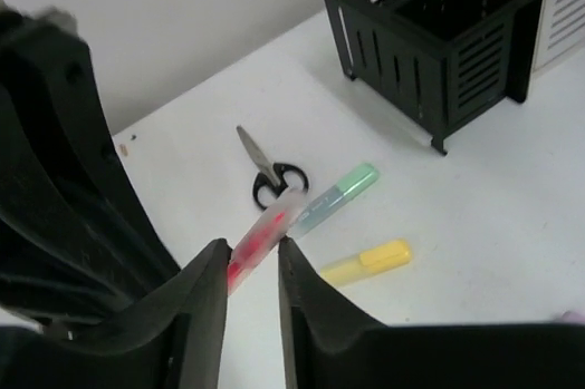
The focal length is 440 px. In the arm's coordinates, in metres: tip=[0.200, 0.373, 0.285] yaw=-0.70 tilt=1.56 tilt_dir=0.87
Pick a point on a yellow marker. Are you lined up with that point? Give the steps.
Yellow marker: pixel (390, 255)
Spot straight below the gripper: (253, 248)
Gap right in the picture ~ 0.041 m
Gap up in the picture ~ 0.126 m
Picture right, in the arm's axes = (cos(yaw), sin(yaw)) = (cos(-0.70), sin(-0.70)) = (0.765, -0.644)
Picture up, in the arm's axes = (-sin(yaw), cos(yaw)) = (0.644, 0.765)
Move = gap right * picture right + gap up * picture up = 0.041 * (0.765, -0.644) + 0.126 * (0.644, 0.765) = (0.113, 0.070) m
Target = tip + move = (0.200, 0.373) + (0.113, 0.070) = (0.313, 0.443) m
Length of the move = sqrt(0.113**2 + 0.070**2) = 0.133 m
Lined up (within 0.02 m)? 0.133 >= 0.02, so no
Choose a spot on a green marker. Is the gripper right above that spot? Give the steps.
Green marker: pixel (364, 174)
Spot straight below the gripper: (253, 248)
Gap right in the picture ~ 0.033 m
Gap up in the picture ~ 0.224 m
Picture right, in the arm's axes = (cos(yaw), sin(yaw)) = (cos(-0.70), sin(-0.70)) = (0.765, -0.644)
Picture up, in the arm's axes = (-sin(yaw), cos(yaw)) = (0.644, 0.765)
Move = gap right * picture right + gap up * picture up = 0.033 * (0.765, -0.644) + 0.224 * (0.644, 0.765) = (0.170, 0.150) m
Target = tip + move = (0.200, 0.373) + (0.170, 0.150) = (0.370, 0.523) m
Length of the move = sqrt(0.170**2 + 0.150**2) = 0.227 m
Lined up (within 0.02 m)? 0.227 >= 0.02, so no
